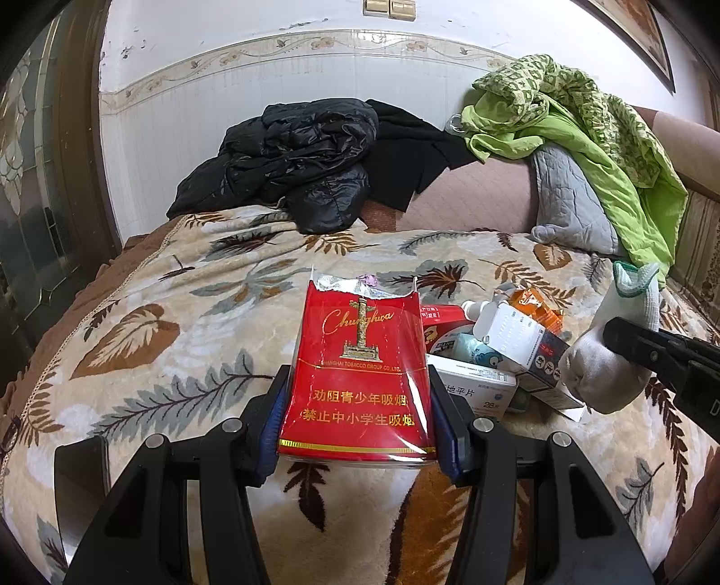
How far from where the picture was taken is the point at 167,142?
648 mm

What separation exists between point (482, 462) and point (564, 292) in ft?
1.413

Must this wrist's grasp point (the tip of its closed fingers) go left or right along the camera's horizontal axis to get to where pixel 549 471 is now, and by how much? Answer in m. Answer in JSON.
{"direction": "right", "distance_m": 0.053}

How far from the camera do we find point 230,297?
340 mm

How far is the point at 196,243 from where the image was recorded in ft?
1.504

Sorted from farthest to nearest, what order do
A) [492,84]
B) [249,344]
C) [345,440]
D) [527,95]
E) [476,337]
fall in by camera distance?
1. [492,84]
2. [527,95]
3. [249,344]
4. [476,337]
5. [345,440]

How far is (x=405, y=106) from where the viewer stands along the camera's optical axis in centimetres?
70.6

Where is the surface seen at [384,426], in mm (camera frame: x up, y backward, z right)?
(-43, -87, 9)

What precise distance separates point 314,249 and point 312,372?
1.235 feet

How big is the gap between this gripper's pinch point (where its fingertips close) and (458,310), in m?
0.121

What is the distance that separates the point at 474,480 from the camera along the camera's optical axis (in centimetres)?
6.1

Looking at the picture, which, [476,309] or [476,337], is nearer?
[476,337]

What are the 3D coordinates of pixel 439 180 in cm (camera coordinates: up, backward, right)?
(27.7, -57.8, 18.8)

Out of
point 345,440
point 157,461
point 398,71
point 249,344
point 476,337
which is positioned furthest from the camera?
point 398,71

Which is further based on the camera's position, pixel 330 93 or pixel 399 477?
pixel 330 93

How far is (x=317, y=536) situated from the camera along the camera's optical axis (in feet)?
0.386

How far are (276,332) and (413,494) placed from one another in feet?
0.605

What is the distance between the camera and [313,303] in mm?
118

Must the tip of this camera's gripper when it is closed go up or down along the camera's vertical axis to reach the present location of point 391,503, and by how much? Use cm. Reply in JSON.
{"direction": "down", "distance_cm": 9.3}

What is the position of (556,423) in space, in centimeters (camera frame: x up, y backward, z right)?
(-10.6, -17.5, 17.0)

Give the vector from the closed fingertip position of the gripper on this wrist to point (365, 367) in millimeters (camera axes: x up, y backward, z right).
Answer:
(9, 28, 3)

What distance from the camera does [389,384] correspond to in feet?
0.323

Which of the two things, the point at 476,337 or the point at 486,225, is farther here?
the point at 486,225

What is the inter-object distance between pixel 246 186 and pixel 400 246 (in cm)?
34.8

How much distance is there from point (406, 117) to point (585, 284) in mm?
634

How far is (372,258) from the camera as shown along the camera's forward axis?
1.460 feet

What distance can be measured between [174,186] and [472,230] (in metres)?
0.940
